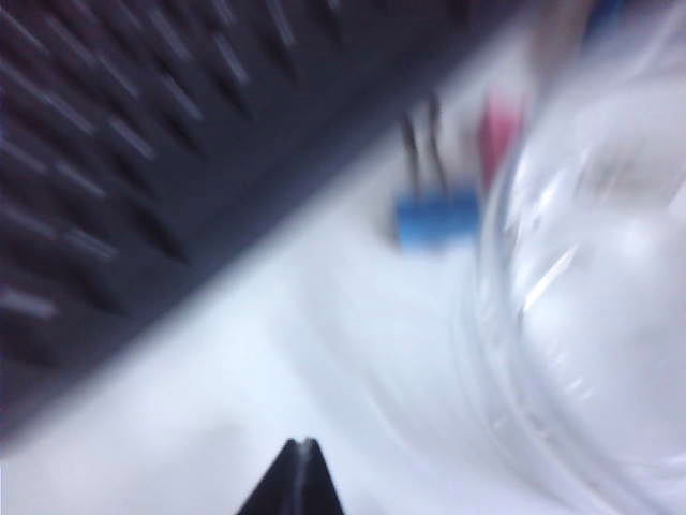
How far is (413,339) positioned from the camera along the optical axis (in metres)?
0.15

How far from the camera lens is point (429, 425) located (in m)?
0.14

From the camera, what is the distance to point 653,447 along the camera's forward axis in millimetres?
133

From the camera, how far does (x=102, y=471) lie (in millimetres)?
150

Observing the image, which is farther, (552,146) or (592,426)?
(552,146)

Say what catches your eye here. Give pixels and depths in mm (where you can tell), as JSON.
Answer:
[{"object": "round transparent plastic box", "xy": [600, 300]}, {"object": "blurred blue clip", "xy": [433, 215], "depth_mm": 152}]

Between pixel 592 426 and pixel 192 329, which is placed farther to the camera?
pixel 192 329

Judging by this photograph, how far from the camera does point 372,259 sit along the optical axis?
159mm

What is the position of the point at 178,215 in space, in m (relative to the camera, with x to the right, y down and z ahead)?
(-0.052, -0.013, 0.146)

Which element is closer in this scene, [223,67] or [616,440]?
[616,440]

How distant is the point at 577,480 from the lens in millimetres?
133

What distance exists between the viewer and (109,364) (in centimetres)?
14.7

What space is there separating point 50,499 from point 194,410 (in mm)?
51

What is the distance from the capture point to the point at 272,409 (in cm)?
14.9

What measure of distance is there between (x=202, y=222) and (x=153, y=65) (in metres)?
0.05

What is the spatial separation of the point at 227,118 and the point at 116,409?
0.10 m

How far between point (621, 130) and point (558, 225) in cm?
3.8

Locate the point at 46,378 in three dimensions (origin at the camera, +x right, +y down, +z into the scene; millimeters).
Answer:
(-88, 34, 141)
